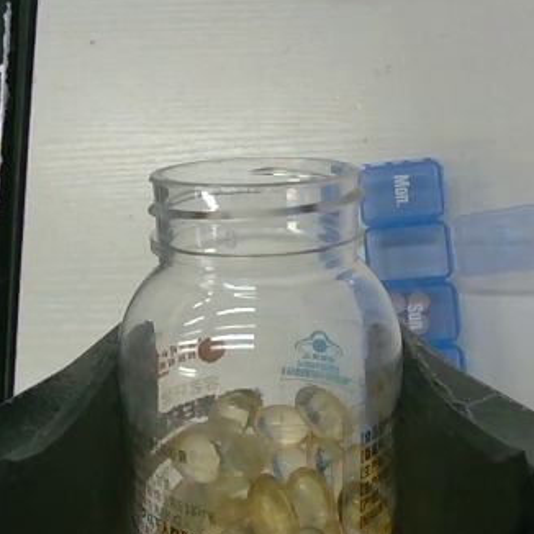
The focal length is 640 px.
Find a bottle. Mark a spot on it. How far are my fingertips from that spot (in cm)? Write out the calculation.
Where the fingertips would meet: at (265, 328), depth ≈ 14.9 cm
Bottle: at (261, 334), depth ≈ 9.9 cm
Forward = object depth - fingertip depth = 9.9 - 14.9 = -5.0 cm
Right of the fingertips ≈ 0.0 cm
Down from the fingertips ≈ -0.5 cm
Total distance = sqrt(forward^2 + right^2 + down^2) = sqrt((-5.0)^2 + 0.0^2 + (-0.5)^2) = 5.0 cm
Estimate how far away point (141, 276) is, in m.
0.325
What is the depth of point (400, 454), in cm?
11.6
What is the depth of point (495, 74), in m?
0.317
